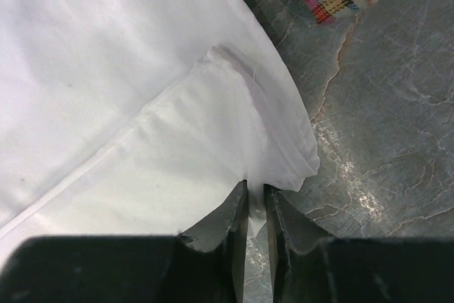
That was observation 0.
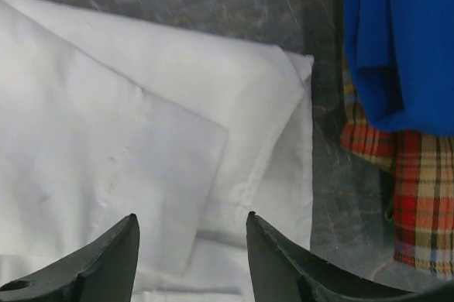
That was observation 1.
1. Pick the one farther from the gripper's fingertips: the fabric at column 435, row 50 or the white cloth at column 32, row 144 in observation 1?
fabric
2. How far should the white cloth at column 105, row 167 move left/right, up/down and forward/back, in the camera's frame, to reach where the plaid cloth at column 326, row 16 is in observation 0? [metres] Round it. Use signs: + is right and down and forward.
(0.11, -0.06, -0.06)
